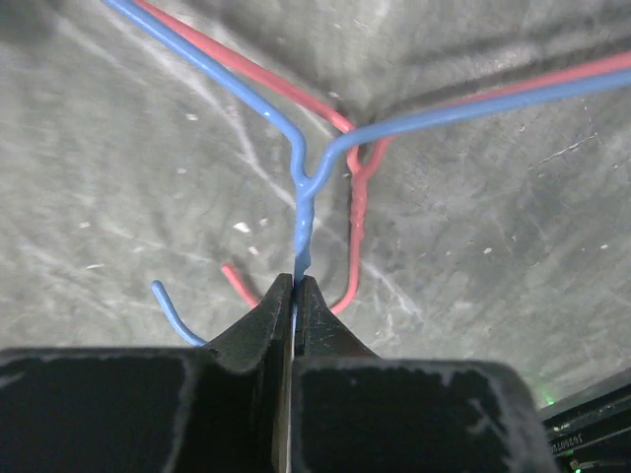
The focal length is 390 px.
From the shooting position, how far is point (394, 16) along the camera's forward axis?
10.8 cm

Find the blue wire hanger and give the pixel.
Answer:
(305,202)

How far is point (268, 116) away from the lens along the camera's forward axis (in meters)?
0.124

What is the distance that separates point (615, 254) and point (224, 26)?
169 mm

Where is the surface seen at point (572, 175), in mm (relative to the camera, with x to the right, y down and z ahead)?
(91, -22, 134)

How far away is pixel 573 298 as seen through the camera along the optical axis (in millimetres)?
172

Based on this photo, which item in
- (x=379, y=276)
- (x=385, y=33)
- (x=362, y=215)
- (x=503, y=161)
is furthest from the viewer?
(x=379, y=276)

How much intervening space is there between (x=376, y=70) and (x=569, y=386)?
8.24 inches

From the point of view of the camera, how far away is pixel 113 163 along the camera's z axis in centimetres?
14.8

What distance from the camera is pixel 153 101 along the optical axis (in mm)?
131

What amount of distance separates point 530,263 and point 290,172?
0.352ft

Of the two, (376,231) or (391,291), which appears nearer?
(376,231)

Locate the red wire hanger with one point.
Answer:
(358,212)

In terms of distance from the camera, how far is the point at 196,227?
0.540ft

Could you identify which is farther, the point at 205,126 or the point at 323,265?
the point at 323,265

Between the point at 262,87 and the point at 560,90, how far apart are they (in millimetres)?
91

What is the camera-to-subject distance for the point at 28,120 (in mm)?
139

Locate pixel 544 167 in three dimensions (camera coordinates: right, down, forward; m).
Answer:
(0.080, -0.025, 0.133)

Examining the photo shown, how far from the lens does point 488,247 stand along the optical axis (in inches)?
6.22
